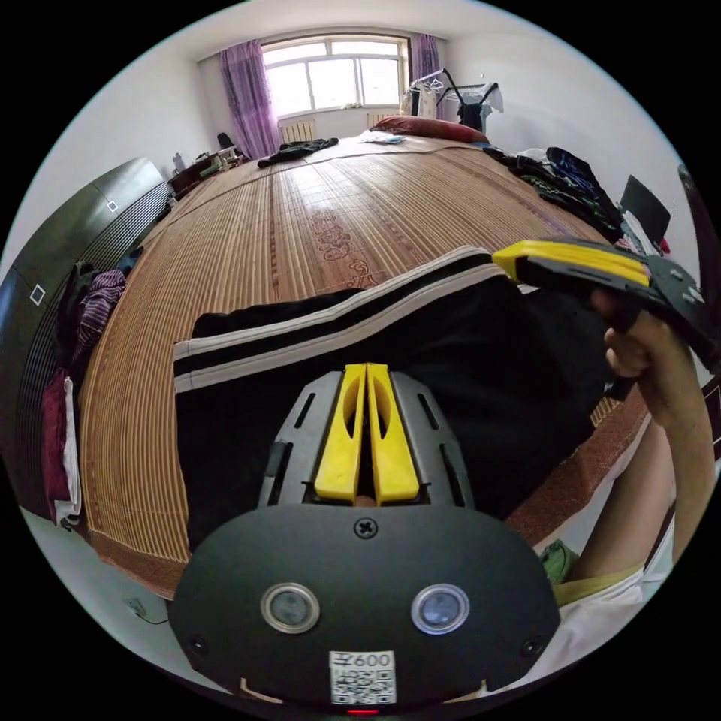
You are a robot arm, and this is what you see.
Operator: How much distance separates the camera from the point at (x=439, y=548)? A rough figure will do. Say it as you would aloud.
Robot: Four centimetres
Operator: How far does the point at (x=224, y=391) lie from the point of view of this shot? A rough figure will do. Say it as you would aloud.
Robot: Twenty centimetres
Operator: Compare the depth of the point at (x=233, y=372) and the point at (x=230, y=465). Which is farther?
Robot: The point at (x=233, y=372)
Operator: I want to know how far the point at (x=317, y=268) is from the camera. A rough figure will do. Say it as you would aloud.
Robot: Thirty-five centimetres
